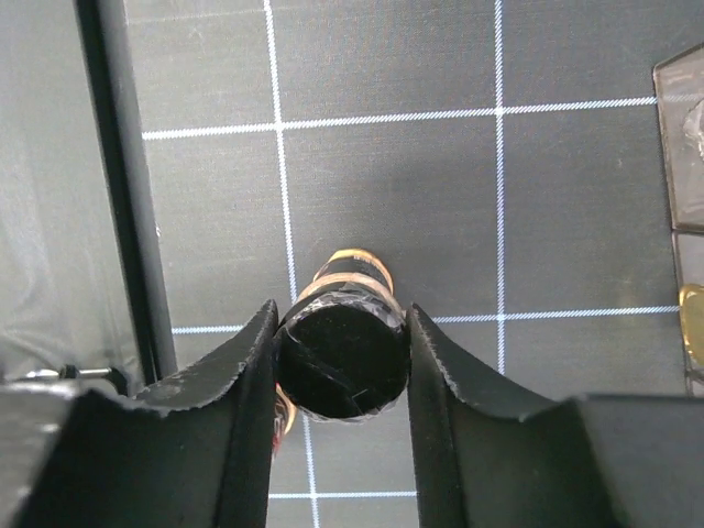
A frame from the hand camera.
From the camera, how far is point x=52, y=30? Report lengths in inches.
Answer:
8.3 in
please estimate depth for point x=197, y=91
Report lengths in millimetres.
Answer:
214 mm
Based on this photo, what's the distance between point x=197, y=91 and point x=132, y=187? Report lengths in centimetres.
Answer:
6.1 cm
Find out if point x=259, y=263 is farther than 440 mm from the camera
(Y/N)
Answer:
N
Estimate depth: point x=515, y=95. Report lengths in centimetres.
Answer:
20.7 cm
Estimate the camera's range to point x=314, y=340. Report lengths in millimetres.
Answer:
119 mm
